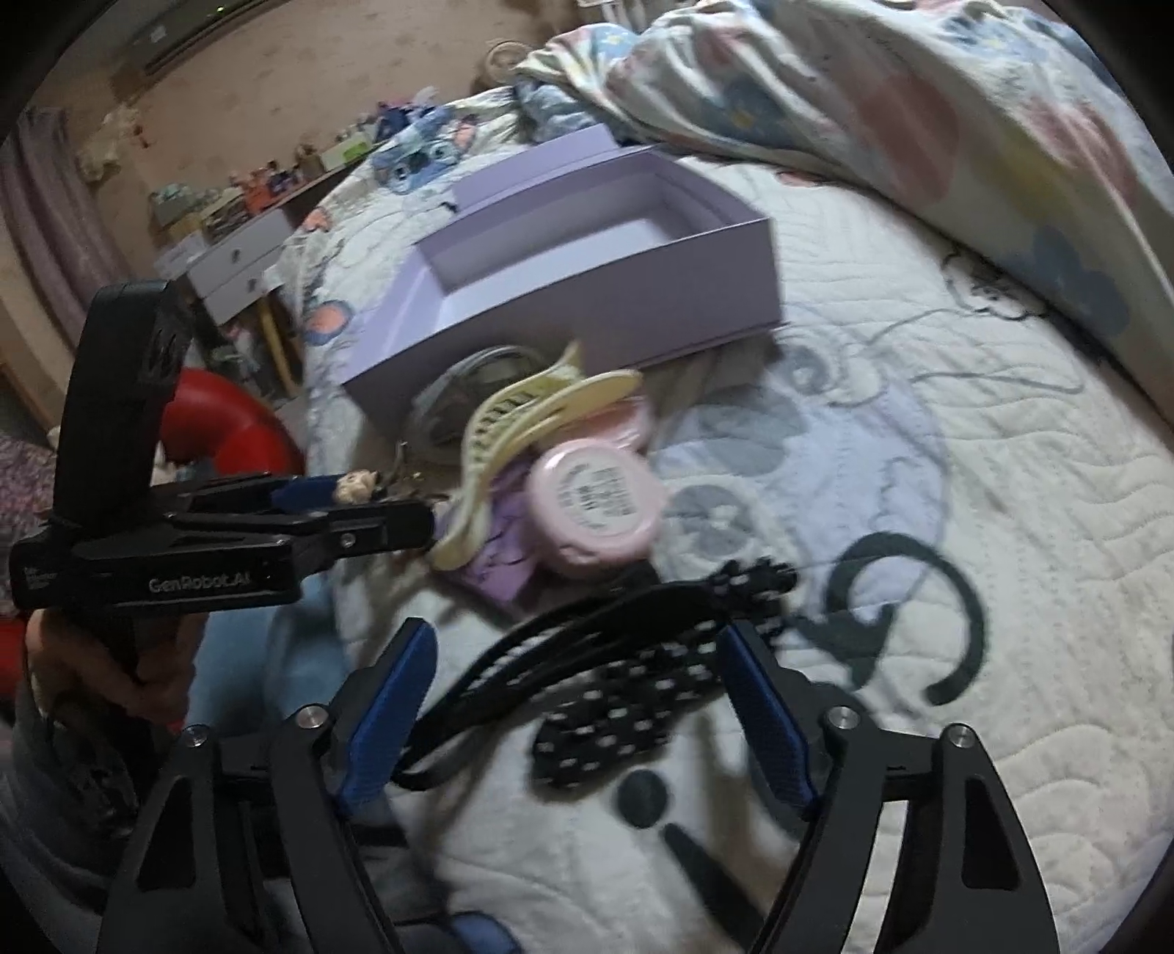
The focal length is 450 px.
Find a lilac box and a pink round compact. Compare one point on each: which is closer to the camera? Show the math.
Lilac box: pixel (642, 269), depth: about 17.3 cm
Pink round compact: pixel (593, 498), depth: about 14.8 cm
Depths: 14.8 < 17.3
Answer: pink round compact
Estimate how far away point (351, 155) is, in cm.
113.3
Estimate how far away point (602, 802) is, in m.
0.114
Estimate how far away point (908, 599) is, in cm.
12.3
